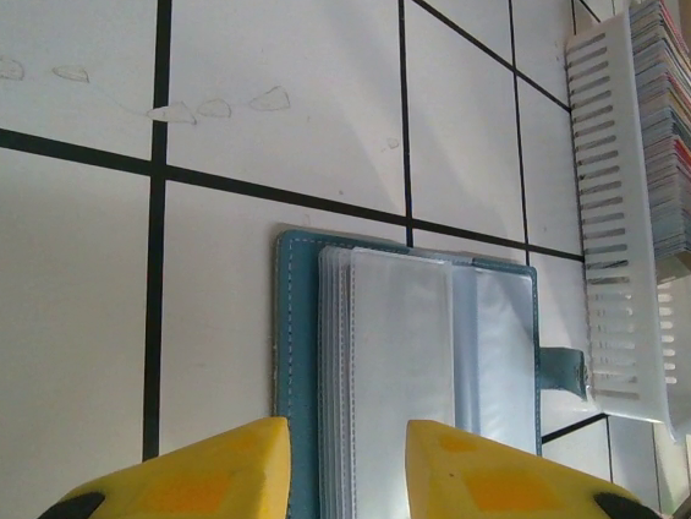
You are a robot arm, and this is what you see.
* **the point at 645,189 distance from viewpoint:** 279 mm.
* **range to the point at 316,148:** 159 mm.
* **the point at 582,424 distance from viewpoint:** 285 mm.
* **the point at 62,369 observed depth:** 100 mm.
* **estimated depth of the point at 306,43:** 161 mm.
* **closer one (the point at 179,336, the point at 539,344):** The point at 179,336.
